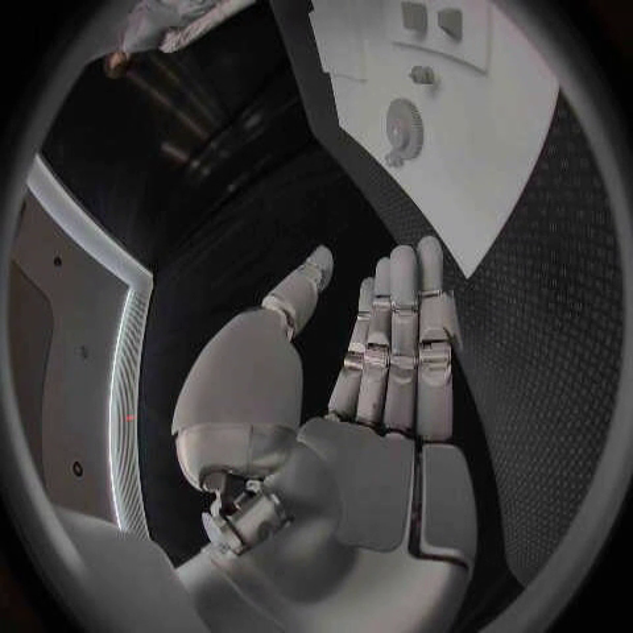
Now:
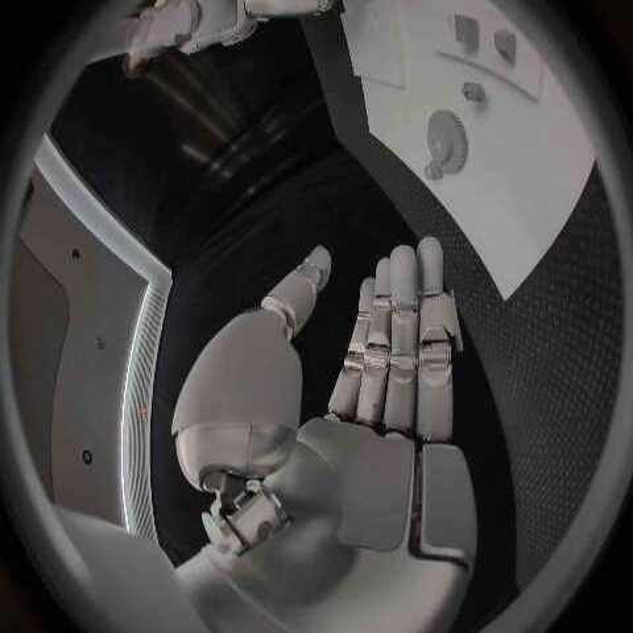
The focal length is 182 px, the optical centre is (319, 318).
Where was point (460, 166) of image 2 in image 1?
[417, 152]
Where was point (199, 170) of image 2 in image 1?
[179, 169]
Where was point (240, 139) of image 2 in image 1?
[219, 136]
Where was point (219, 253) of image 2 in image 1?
[199, 253]
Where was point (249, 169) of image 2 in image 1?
[228, 167]
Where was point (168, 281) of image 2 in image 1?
[148, 284]
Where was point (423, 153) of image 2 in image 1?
[384, 142]
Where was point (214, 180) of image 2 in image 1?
[193, 178]
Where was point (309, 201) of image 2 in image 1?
[288, 197]
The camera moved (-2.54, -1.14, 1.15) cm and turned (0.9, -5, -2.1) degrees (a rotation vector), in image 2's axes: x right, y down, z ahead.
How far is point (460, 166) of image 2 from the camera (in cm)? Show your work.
Same point in image 1: (417, 152)
Lens distortion: too large to triangulate
Estimated depth: about 13.3 cm
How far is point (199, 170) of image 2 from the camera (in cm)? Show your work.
Same point in image 1: (179, 169)
Lens distortion: too large to triangulate
Estimated depth: about 119.1 cm
